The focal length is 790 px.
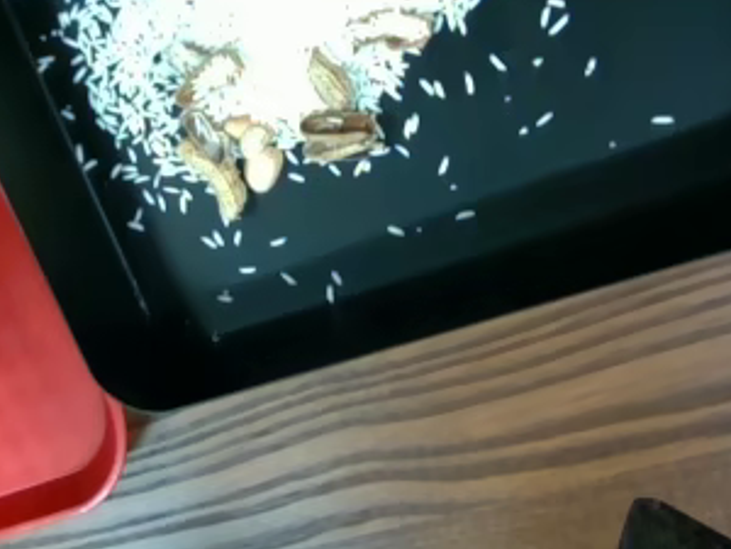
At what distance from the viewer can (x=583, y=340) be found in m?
0.293

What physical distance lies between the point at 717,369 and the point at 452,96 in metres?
0.130

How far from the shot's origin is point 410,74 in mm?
265

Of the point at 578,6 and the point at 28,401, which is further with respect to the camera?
the point at 28,401

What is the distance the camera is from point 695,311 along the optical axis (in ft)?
0.935

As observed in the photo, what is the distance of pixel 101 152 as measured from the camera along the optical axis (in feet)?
0.942

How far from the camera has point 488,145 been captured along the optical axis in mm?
271

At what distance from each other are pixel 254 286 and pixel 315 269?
2.5 cm

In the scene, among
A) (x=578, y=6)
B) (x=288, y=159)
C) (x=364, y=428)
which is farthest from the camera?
(x=364, y=428)

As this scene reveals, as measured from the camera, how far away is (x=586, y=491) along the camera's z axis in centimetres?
31.2

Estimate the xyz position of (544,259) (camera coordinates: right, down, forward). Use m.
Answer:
(0.058, -0.005, 0.275)

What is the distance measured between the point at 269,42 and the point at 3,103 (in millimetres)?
99

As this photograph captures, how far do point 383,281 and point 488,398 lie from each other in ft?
0.194

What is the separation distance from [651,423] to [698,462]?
21mm

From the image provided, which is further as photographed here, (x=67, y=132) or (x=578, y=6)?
(x=67, y=132)

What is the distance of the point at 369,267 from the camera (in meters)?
0.290

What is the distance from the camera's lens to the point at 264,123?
27.3 centimetres

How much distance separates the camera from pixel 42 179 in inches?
10.85

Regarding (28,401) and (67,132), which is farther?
(28,401)

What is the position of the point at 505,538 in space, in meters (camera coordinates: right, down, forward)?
(0.052, 0.102, 0.322)

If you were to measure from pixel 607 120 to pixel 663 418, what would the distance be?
10.8 centimetres

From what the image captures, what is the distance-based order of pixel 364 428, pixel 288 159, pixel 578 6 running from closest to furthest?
pixel 578 6, pixel 288 159, pixel 364 428

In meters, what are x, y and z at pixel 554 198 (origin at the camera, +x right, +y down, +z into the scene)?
(0.061, -0.025, 0.275)
